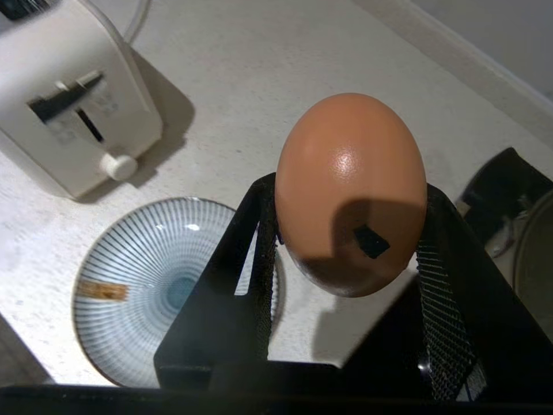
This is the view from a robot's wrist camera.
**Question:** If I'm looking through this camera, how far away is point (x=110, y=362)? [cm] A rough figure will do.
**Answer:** 32 cm

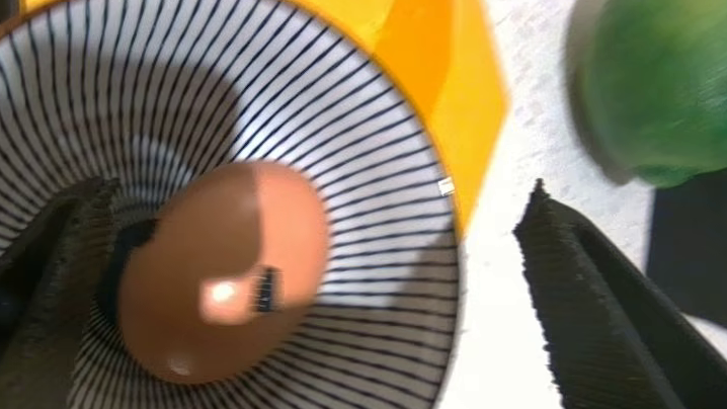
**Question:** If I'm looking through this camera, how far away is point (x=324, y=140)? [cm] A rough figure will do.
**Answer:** 15 cm

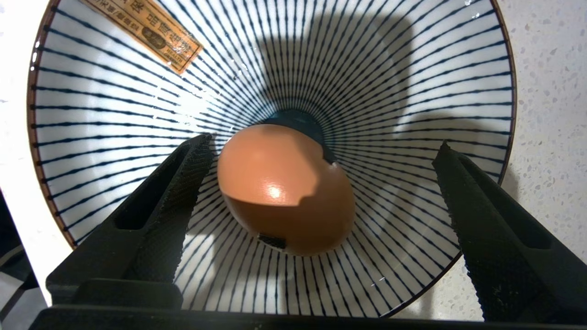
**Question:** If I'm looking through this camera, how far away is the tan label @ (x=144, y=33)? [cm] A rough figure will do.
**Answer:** 10 cm

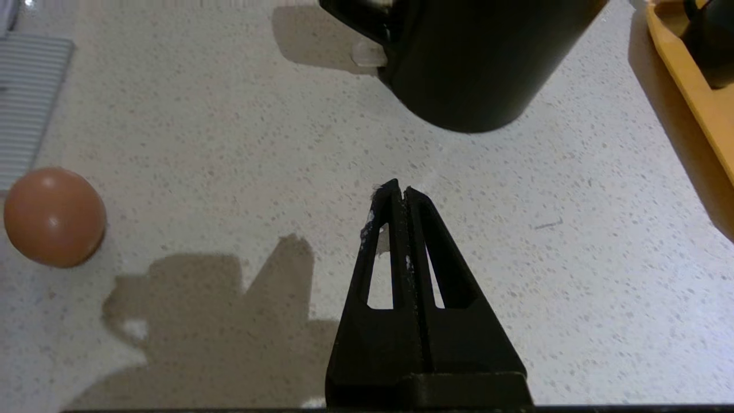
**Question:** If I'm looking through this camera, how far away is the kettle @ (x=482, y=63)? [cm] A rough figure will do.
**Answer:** 24 cm

